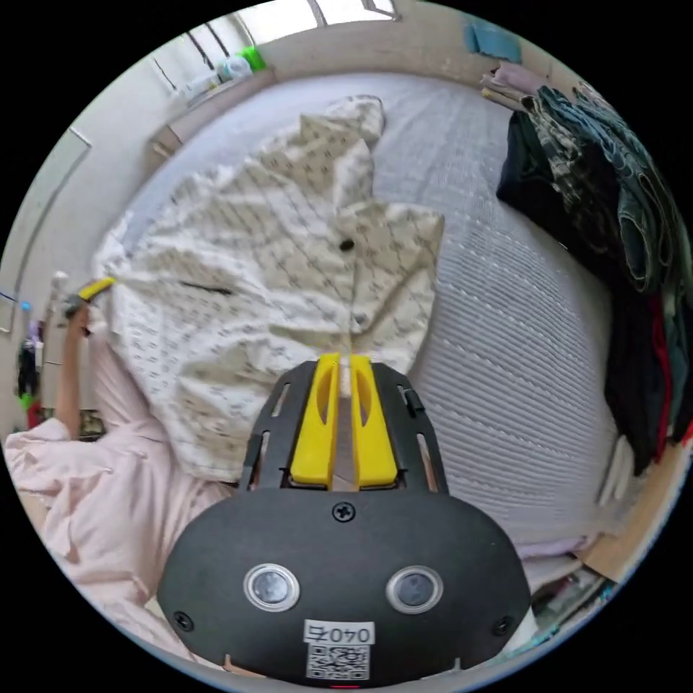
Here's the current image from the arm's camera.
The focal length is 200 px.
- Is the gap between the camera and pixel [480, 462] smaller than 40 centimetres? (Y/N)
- Y
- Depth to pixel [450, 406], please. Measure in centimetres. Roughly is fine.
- Relative to the camera, pixel [450, 406] sits at a depth of 20 centimetres.
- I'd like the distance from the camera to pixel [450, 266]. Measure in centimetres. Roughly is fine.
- Seen from the camera, pixel [450, 266] lies at a depth of 23 centimetres.
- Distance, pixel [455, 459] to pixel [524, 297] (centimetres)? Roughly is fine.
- From pixel [455, 459] to pixel [524, 297] it is 23 centimetres.
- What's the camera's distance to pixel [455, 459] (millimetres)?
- The camera is separated from pixel [455, 459] by 191 millimetres.
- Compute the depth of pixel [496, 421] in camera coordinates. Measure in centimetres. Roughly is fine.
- Seen from the camera, pixel [496, 421] lies at a depth of 19 centimetres.
